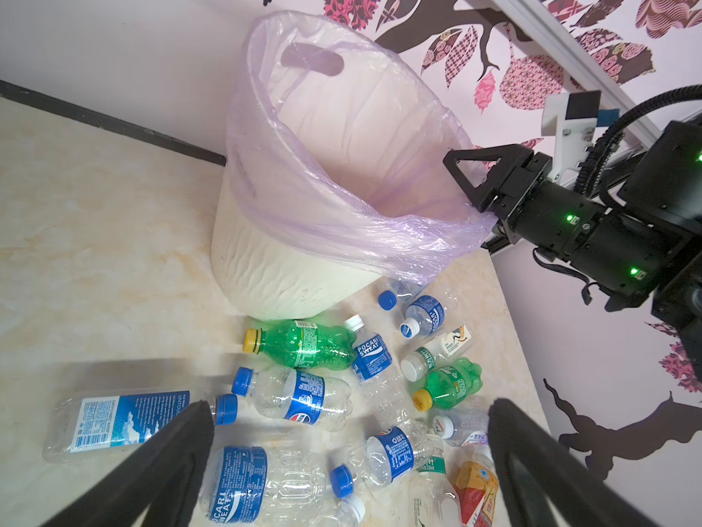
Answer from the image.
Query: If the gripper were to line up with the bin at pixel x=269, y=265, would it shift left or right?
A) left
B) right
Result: A)
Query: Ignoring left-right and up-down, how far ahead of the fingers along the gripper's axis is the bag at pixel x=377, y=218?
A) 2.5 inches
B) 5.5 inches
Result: B)
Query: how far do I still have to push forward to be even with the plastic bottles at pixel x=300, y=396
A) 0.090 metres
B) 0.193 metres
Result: B)
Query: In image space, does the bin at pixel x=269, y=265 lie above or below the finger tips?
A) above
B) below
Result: A)
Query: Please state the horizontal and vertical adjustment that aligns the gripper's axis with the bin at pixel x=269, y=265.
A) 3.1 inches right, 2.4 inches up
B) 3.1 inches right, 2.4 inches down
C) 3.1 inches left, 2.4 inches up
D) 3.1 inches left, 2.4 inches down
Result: D)
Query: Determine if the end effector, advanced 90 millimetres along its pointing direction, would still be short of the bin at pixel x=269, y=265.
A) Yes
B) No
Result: A)
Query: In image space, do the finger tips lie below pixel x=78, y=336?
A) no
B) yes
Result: B)
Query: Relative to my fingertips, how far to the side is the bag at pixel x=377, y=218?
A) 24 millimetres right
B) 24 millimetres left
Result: A)
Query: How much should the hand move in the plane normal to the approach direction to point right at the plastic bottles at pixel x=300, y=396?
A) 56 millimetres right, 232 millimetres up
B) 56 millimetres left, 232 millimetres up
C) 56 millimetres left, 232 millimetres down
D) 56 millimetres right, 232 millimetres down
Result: C)
